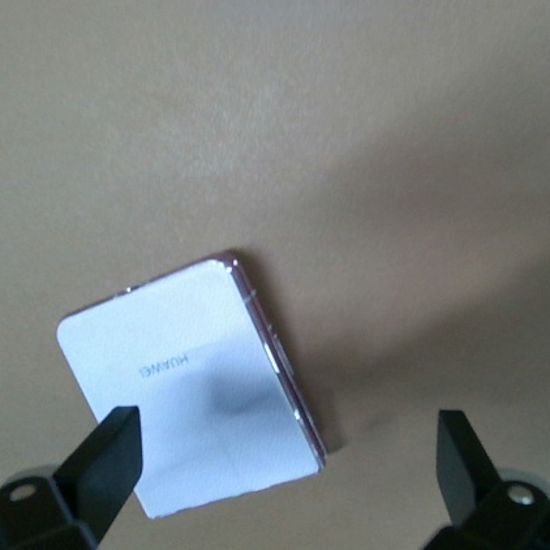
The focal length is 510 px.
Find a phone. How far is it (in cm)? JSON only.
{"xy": [184, 347], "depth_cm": 18.2}
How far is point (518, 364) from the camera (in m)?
0.18
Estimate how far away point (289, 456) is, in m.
0.18
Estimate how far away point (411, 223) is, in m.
0.18
